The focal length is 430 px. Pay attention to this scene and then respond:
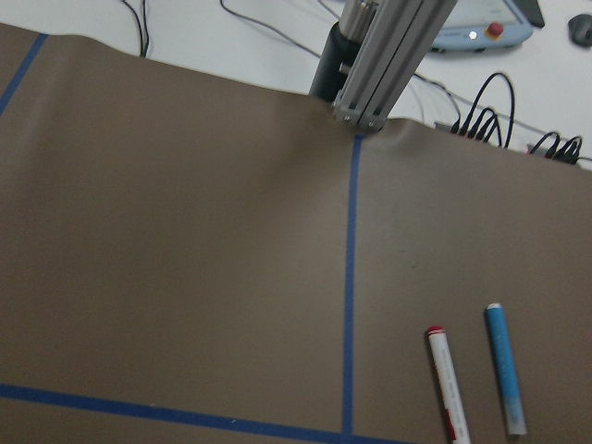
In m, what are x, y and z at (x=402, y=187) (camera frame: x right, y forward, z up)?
(0.133, 0.536, 0.045)

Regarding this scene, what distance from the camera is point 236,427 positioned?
371 mm

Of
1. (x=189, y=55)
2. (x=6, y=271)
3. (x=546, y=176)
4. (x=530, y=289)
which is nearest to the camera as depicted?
(x=6, y=271)

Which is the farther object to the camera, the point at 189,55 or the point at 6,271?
the point at 189,55

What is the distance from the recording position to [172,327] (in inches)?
15.61

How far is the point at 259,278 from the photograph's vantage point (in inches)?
17.22

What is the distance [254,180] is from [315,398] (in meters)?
0.24

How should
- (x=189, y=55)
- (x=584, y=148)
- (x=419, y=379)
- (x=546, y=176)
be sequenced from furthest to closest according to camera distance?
(x=584, y=148)
(x=189, y=55)
(x=546, y=176)
(x=419, y=379)

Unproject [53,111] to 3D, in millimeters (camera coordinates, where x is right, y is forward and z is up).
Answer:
(-267, 472, 124)

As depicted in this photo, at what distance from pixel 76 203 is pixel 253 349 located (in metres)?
0.23

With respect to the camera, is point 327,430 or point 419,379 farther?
point 419,379

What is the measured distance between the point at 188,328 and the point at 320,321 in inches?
5.07

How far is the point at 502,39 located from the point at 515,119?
19.5cm

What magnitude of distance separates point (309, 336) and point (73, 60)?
16.61 inches

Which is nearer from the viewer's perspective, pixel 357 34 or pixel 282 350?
pixel 282 350

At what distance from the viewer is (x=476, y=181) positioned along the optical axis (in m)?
0.57

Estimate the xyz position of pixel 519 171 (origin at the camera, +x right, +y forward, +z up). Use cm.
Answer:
(31.1, 59.7, 7.3)

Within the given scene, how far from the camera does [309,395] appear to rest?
0.40 m

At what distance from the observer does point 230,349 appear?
0.40 metres

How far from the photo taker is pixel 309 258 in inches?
18.15

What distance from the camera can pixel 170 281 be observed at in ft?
1.36

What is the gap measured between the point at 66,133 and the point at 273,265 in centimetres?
26.6

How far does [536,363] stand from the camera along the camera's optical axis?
1.525 feet
